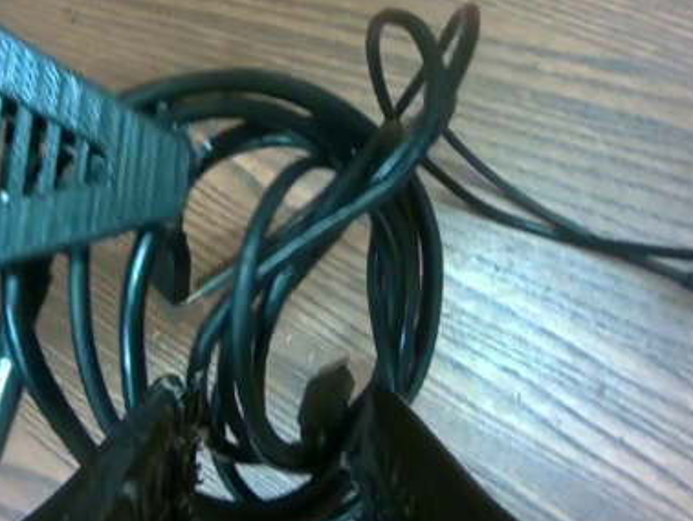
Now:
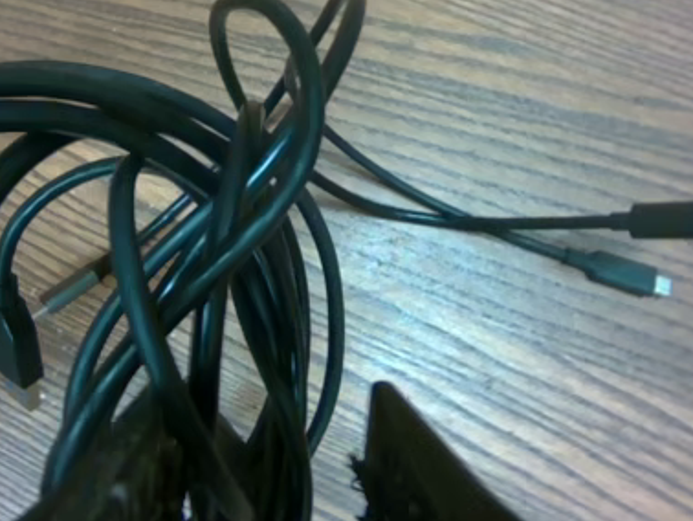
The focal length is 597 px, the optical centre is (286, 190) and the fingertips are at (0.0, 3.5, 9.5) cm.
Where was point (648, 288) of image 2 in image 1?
out of view
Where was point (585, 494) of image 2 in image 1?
out of view
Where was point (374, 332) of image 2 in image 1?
[489, 332]
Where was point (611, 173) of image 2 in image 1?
out of view
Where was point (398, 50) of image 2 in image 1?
[522, 70]
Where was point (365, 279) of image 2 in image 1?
[482, 282]
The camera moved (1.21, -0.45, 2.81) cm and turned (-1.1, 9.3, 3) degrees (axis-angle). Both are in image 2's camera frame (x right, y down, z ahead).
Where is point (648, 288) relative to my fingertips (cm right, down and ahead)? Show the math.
Match in image 1: out of view, so can't triangulate
Estimated depth ≈ 23.2 cm
Right of the camera = (x - centre x) * depth / focal length = (648 - 286) * 23.2 / 597 = 14.1 cm
Down from the camera = (y - centre y) * depth / focal length = (288 - 190) * 23.2 / 597 = 3.8 cm
Offset = (right, down, depth) - fingertips = (14.1, 3.8, 23.2) - (0.0, 3.5, 9.5) = (14.1, 0.3, 13.7) cm
Between the fingers? no
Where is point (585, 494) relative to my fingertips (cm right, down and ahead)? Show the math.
Match in image 1: out of view, so can't triangulate
Estimated depth ≈ 21.5 cm
Right of the camera ≈ 10.9 cm
Down from the camera ≈ 11.1 cm
Offset = (right, down, depth) - fingertips = (10.9, 11.1, 21.5) - (0.0, 3.5, 9.5) = (10.9, 7.6, 12.0) cm
Between the fingers? no
